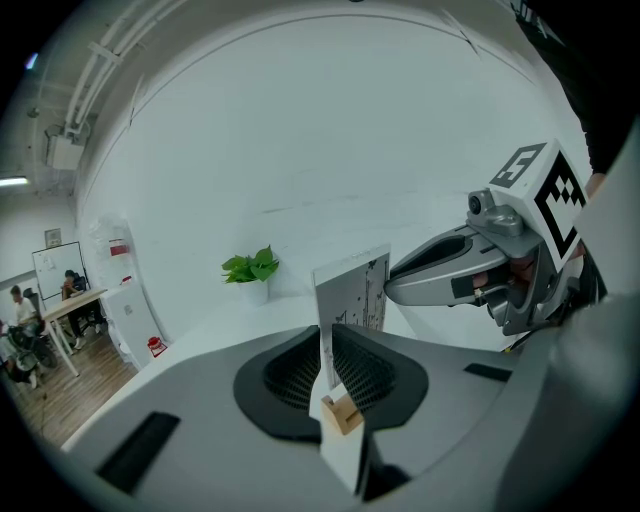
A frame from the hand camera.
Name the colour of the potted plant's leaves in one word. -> Green
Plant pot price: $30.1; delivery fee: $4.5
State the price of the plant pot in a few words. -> It costs $30.1.
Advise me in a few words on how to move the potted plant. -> Hold the pot, keep it upright.
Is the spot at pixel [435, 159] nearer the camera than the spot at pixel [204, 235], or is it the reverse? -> The spot at pixel [435, 159]
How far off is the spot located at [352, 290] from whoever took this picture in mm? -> Approx. 127 millimeters
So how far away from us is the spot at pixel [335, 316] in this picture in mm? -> Approx. 119 millimeters
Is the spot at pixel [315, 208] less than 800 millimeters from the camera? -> Yes
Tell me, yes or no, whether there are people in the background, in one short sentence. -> Yes, there are people at the left of the room.
